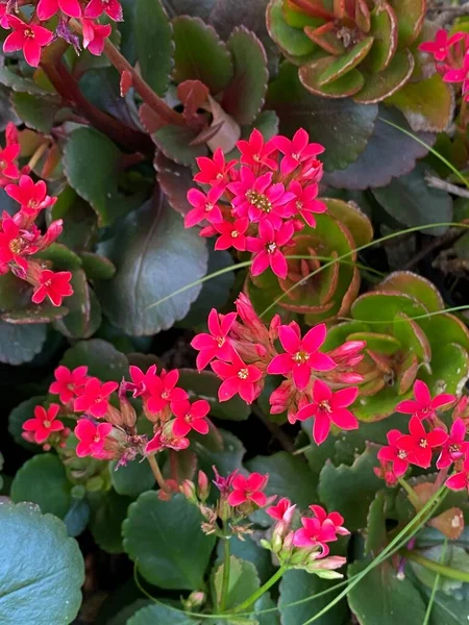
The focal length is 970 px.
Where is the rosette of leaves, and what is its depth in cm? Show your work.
Pixel: (318, 267)
Endpoints: (272, 313), (362, 213)
Size in the image = √((362 - 272)² + (313 - 213)²) = 135 px
Real size ≈ 4.1 cm
Depth = focal length × real size / size in the image = 970 × 4.1 / 135 = 29.5 cm
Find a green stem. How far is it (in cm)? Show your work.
Pixel: (225, 574)
Endpoints: (222, 610), (226, 538)
Size in the image = √((226 - 222)² + (610 - 538)²) = 72 px
Real size ≈ 1.9 cm
Depth = focal length × real size / size in the image = 970 × 1.9 / 72 = 25.6 cm
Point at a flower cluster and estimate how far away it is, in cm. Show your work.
Pixel: (285, 358)
Endpoints: (201, 333), (355, 398)
Size in the image = √((355 - 201)² + (398 - 333)²) = 167 px
Real size ≈ 3.9 cm
Depth = focal length × real size / size in the image = 970 × 3.9 / 167 = 22.7 cm
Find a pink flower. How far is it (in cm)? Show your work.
Pixel: (301, 354)
Endpoints: (293, 380), (321, 323)
Size in the image = √((321 - 293)² + (380 - 323)²) = 64 px
Real size ≈ 1.4 cm
Depth = focal length × real size / size in the image = 970 × 1.4 / 64 = 21.2 cm
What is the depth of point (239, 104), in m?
0.31
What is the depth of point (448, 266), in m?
0.33
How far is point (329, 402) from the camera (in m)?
0.22
